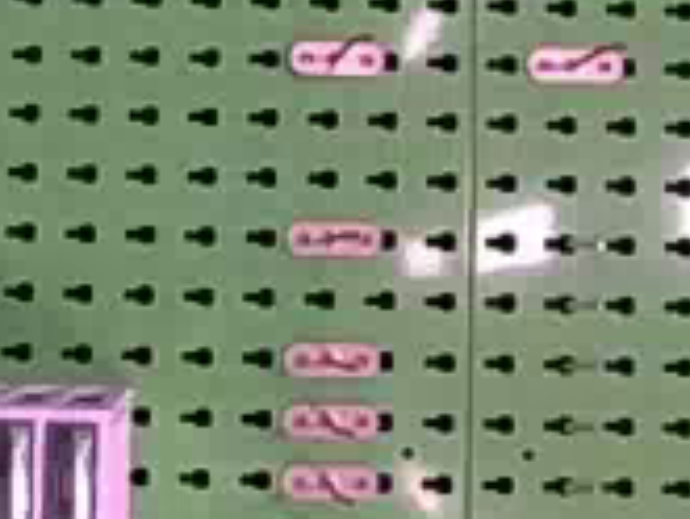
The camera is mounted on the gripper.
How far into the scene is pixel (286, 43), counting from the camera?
0.751 m

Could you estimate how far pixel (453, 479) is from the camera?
0.759 m

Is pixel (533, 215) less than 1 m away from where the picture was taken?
yes

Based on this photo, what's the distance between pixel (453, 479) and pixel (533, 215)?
0.226 m

